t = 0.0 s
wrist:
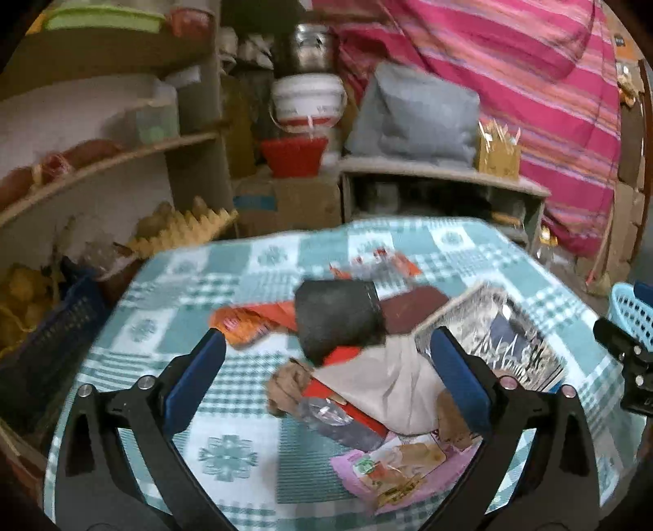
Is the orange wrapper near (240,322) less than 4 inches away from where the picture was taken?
No
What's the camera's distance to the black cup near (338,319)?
Somewhere near 8.2 inches.
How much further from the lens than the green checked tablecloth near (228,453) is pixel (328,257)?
Roughly 9.9 inches farther from the camera.
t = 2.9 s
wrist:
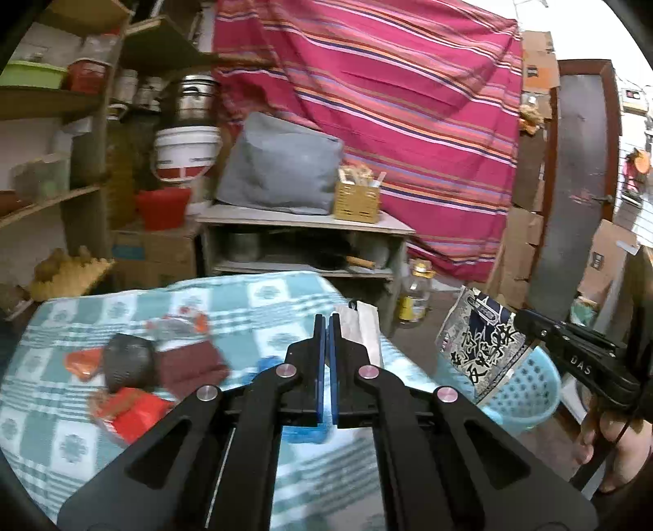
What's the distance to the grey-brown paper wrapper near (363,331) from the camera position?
It's roughly 6.2 inches from the lens.
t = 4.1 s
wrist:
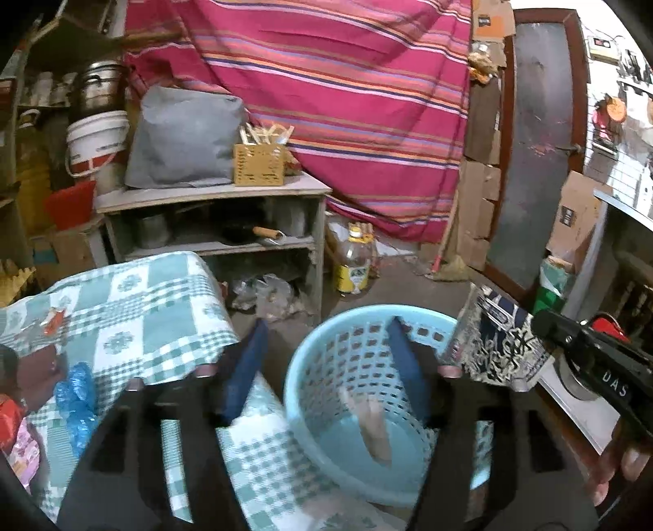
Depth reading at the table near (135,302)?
The depth is 12.1 inches.
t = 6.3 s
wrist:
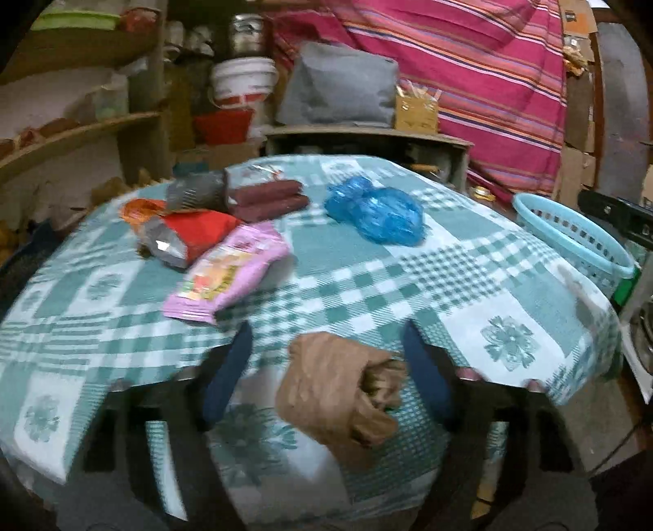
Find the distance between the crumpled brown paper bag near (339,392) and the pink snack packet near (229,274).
That's roughly 4.2 inches.
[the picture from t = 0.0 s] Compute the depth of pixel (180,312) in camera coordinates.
I'd estimate 11.4 inches.
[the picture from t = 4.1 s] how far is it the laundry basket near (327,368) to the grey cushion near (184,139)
They're about 30.1 inches apart.
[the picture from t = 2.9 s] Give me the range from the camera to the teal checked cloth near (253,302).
18.4 inches, roughly.
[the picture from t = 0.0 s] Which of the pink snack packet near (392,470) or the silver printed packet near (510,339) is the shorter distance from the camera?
Looks like the pink snack packet.
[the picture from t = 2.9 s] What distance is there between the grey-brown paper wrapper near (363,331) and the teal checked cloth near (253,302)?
Straight line: 13.9 inches.
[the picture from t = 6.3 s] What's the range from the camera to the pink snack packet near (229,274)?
6.0 inches from the camera.
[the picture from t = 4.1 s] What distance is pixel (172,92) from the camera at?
Roughly 23.4 inches from the viewpoint.
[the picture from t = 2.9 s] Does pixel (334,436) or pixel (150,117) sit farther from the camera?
Pixel (150,117) sits farther back.
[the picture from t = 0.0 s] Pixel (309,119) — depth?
It's roughly 33.2 inches from the lens.
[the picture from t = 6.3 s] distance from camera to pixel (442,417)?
Maybe 2.4 inches.
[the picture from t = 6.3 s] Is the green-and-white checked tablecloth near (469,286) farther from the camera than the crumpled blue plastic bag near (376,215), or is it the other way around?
the crumpled blue plastic bag
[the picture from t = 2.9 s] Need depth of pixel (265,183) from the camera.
Estimated at 35.0 inches.
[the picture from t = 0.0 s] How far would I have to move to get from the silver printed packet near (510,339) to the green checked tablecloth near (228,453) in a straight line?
My estimate is 9.3 inches.
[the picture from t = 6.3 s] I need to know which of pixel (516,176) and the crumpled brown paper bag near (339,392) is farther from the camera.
Pixel (516,176), I'd say.
